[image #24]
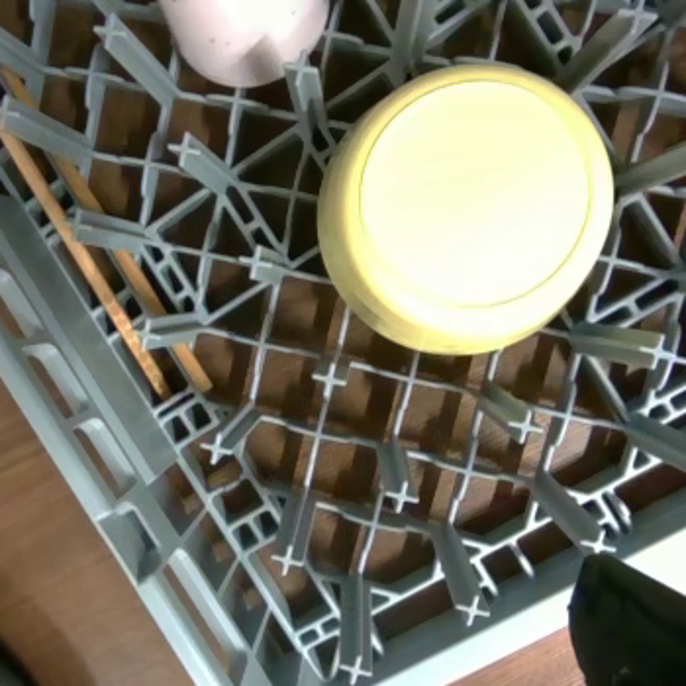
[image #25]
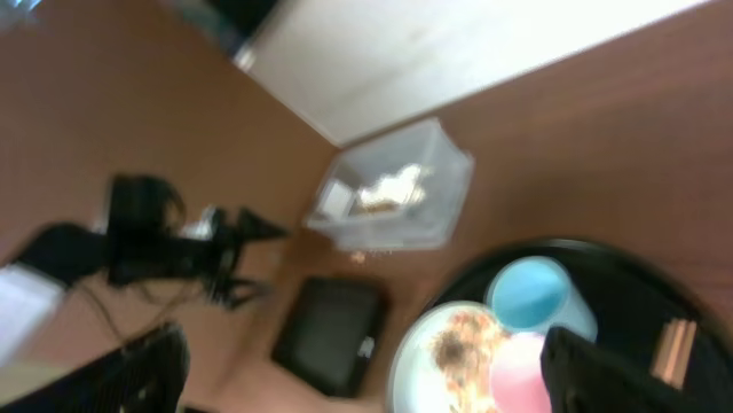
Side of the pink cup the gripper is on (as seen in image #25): left
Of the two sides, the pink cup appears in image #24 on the left.
